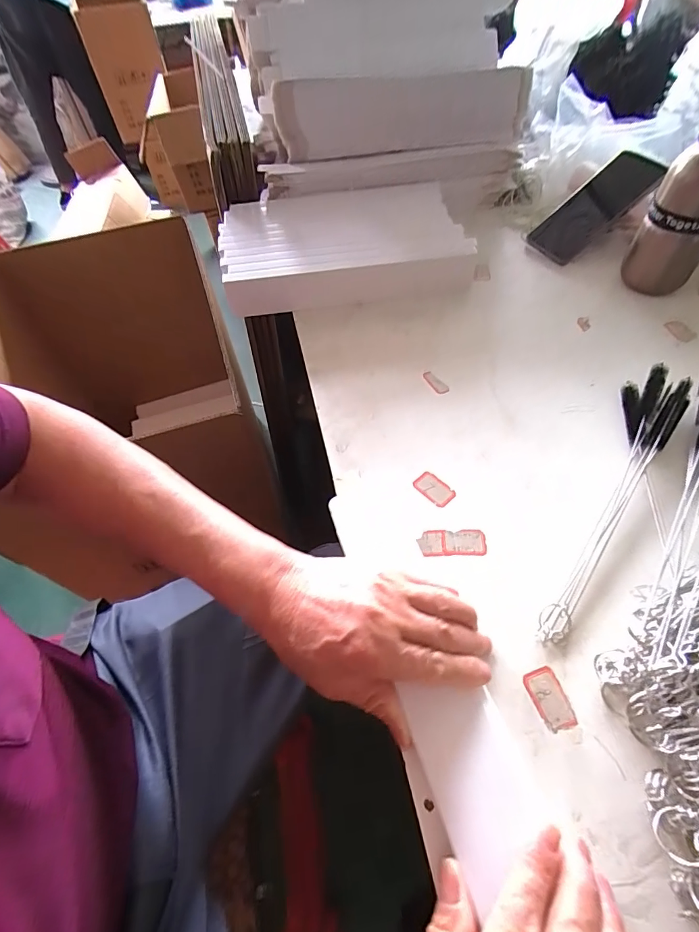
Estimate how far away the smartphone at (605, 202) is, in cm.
54.9
